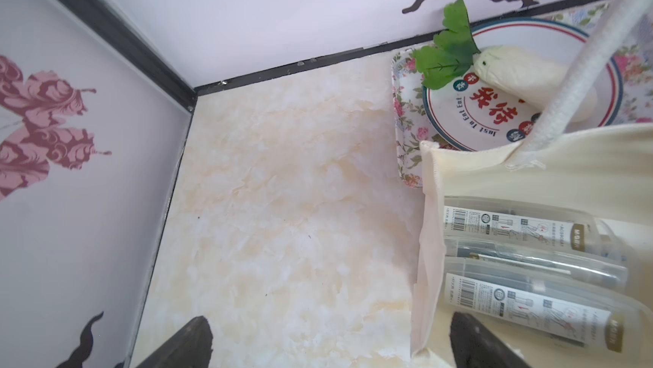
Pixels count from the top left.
What lateral offset separates the plate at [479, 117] from the gripper's fingertips, in millimetres?

right 189 millimeters

How far must the jaws travel forward to reach the level of the plate, in millimetres?

256 millimeters

